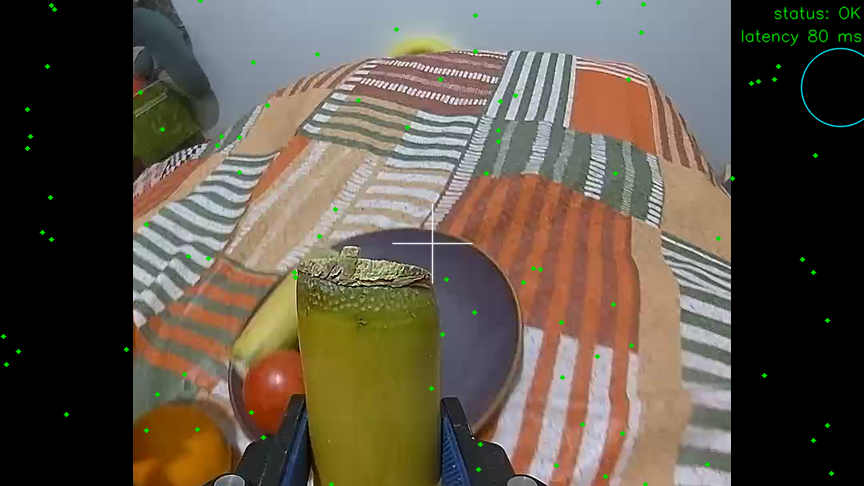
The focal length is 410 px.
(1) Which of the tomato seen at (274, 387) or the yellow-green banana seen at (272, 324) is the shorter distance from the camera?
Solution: the tomato
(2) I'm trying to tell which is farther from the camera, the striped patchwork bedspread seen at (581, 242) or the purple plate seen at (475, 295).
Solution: the striped patchwork bedspread
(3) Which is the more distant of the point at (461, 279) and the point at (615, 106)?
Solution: the point at (615, 106)
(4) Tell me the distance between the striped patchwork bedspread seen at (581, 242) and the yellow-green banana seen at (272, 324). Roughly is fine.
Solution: roughly 259 millimeters
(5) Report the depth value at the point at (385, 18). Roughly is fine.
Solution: roughly 1181 millimeters
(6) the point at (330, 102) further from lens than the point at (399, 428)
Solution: yes
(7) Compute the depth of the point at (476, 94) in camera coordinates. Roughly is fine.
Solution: roughly 524 millimeters
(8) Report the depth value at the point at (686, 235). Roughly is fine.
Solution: roughly 360 millimeters
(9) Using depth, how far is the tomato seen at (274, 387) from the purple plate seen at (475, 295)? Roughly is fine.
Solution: roughly 136 millimeters
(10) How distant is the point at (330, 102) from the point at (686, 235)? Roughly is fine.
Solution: roughly 446 millimeters
